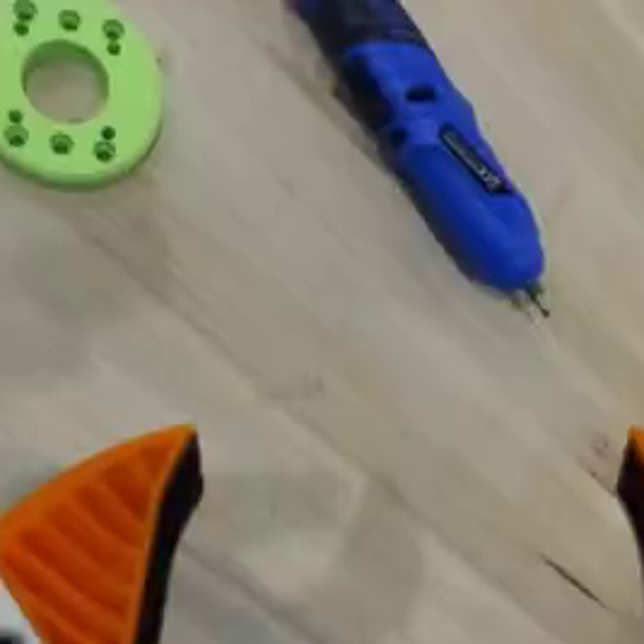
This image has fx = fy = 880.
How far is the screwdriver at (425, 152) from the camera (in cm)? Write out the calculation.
Physical size ≈ 5.0 cm
Edges: (396, 171), (477, 119)
Size in the image = √((477 - 396)² + (171 - 119)²) = 96 px
Distance from the camera = focal length × physical size / size in the image = 880 × 5.0 / 96 = 45.8 cm
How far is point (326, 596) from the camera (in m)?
0.47
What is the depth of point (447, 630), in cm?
49.9
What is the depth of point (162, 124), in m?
0.44
